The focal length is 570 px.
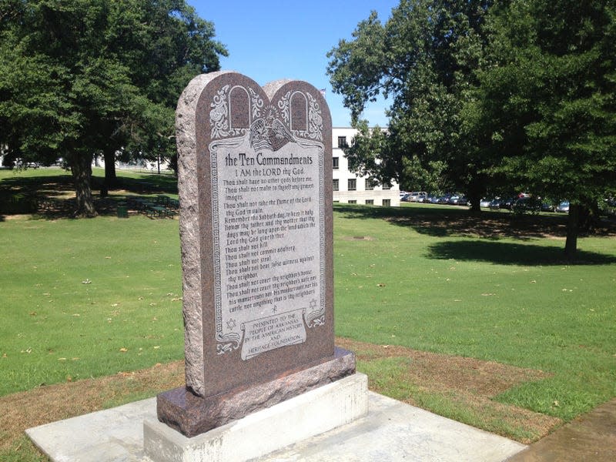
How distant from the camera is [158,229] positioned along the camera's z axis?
28.5 metres

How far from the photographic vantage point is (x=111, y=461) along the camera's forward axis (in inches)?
195

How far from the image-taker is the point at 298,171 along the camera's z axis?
5543 millimetres

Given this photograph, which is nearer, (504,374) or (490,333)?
(504,374)

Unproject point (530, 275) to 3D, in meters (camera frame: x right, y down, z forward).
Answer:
(6.68, 1.33, 17.27)

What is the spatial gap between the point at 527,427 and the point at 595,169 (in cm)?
1422

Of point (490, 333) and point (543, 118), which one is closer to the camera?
point (490, 333)

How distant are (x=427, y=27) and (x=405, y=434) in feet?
111

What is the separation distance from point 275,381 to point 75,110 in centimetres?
2589

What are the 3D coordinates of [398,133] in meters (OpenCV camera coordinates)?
(5.68, -6.11, 36.03)

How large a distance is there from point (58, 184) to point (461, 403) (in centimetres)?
4366

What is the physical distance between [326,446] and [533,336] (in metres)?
4.92

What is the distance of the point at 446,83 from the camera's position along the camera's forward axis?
35.2 meters

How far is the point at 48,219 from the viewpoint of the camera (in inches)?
1195

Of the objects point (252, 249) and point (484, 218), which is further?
point (484, 218)

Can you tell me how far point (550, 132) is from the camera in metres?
18.4

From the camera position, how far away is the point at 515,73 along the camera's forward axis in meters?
19.3

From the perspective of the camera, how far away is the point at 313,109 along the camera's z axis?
565 centimetres

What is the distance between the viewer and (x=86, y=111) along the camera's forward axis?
2828cm

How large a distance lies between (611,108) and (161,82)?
95.7 ft

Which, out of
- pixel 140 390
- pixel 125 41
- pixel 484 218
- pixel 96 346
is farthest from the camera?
pixel 484 218

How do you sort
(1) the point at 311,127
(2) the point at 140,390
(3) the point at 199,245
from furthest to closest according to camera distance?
(2) the point at 140,390, (1) the point at 311,127, (3) the point at 199,245

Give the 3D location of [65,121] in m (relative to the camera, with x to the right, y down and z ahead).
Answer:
(-10.99, -4.96, 25.97)
